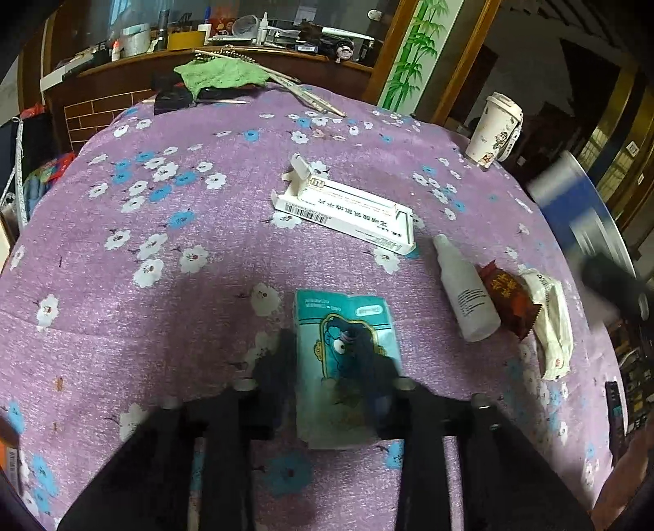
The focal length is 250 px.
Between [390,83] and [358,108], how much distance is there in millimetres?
444

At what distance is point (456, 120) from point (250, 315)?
3.866m

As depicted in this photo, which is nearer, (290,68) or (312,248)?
(312,248)

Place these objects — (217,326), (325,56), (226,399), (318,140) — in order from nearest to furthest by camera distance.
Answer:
(226,399) → (217,326) → (318,140) → (325,56)

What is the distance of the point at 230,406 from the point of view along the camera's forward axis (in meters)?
0.069

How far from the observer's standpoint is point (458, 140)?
0.527 meters

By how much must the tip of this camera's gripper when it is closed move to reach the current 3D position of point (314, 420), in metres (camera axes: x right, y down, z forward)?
(-0.005, 0.032, -0.032)

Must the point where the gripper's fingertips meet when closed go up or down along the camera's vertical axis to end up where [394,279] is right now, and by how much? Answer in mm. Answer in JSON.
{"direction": "up", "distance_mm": 29}

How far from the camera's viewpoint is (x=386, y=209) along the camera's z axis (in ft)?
0.675

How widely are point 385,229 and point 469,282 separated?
0.076 meters

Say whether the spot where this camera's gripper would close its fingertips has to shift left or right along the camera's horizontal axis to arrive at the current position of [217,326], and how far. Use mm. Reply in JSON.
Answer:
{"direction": "left", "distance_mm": 57}

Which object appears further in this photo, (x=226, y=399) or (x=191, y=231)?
(x=191, y=231)

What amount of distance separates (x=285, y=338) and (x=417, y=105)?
0.991m

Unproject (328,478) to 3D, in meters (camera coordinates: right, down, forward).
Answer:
(0.001, 0.098, 0.090)

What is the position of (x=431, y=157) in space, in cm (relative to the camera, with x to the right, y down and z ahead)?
(18.5, -19.8, 37.5)

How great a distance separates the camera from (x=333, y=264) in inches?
6.67

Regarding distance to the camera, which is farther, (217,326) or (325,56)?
(325,56)

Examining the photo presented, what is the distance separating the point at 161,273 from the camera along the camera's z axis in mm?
130

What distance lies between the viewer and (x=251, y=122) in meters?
0.277

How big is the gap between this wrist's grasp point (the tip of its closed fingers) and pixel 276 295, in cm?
3.8

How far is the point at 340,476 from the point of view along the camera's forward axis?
0.300ft

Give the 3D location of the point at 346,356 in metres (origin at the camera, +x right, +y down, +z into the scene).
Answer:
(0.010, 0.042, 0.119)

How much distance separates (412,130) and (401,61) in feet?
1.472

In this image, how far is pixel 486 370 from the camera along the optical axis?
0.148 meters

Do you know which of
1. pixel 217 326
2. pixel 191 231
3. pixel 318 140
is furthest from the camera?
pixel 318 140

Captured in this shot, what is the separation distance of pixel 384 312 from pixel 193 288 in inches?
4.31

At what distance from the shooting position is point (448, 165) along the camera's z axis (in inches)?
14.86
